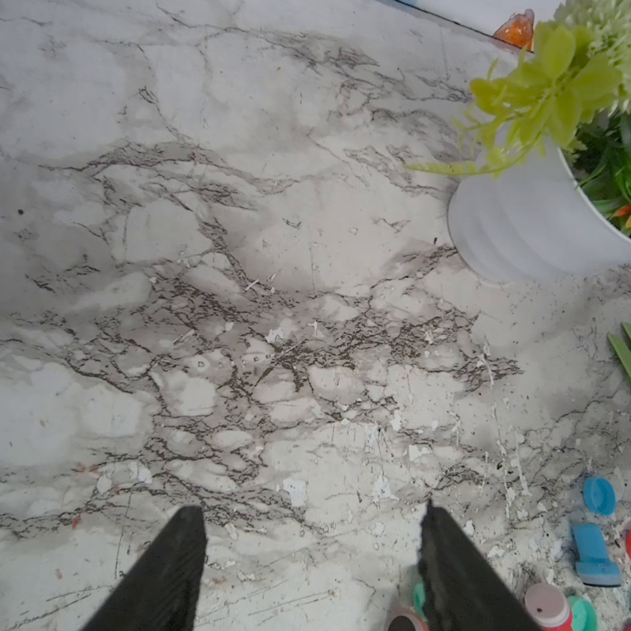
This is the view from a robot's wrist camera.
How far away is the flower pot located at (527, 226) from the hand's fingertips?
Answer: 0.231 metres
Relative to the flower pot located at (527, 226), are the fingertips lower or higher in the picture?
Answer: lower
